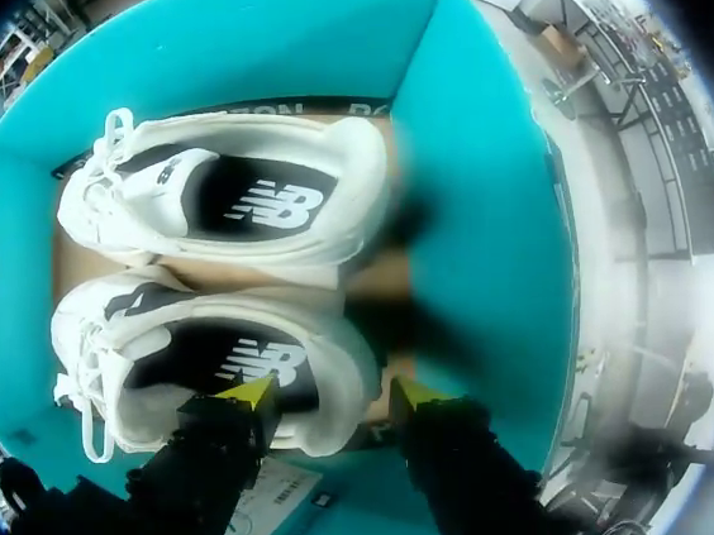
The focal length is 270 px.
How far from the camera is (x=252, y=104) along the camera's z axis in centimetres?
17.5

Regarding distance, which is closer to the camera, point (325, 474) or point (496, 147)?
point (496, 147)

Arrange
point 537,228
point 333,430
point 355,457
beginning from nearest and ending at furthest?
point 537,228 < point 333,430 < point 355,457

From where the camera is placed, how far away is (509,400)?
89 mm

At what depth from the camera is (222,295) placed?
0.374 feet

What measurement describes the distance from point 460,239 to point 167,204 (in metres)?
0.14

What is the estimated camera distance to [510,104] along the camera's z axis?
7.4 cm

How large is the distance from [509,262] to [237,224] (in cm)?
14.8

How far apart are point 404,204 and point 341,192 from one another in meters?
0.12

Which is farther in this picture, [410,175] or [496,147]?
[410,175]

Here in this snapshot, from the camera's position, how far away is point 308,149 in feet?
0.45

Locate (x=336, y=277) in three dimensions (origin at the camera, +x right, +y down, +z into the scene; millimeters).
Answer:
(-14, 7, 181)

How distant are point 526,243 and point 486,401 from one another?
76 millimetres

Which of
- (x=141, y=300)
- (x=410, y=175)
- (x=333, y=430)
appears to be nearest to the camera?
(x=333, y=430)

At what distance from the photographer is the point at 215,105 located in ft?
0.54

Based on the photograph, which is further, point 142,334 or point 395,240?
point 395,240

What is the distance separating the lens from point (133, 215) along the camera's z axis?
8.7cm

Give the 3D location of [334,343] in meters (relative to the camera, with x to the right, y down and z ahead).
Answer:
(-0.009, 0.030, 0.104)

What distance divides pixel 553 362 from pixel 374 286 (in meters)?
0.14

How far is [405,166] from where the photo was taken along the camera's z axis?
193 mm

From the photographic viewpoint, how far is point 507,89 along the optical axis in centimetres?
7.3

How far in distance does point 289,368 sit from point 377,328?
76mm

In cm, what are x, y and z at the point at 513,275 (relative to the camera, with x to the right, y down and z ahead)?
(6.1, 0.2, 9.1)
